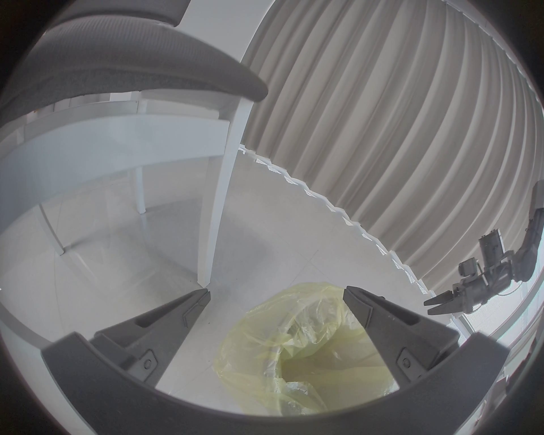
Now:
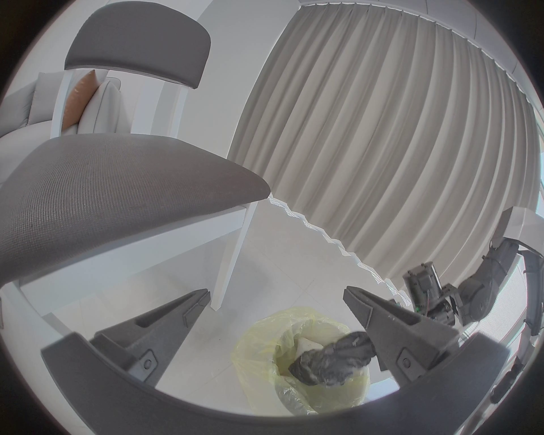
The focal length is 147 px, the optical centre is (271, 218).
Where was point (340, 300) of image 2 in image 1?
[345, 272]
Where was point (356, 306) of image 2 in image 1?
on the gripper
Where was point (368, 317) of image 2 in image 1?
on the gripper
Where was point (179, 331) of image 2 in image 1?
on the gripper
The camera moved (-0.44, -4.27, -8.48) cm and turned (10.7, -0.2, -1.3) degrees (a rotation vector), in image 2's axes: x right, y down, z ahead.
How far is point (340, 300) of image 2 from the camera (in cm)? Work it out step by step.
In image 1: (345, 272)
Lens distortion: too large to triangulate
Estimated depth ≈ 66.9 cm
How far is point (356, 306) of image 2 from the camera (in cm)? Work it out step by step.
In image 1: it moves with the camera, so can't triangulate
Estimated depth ≈ 7.3 cm
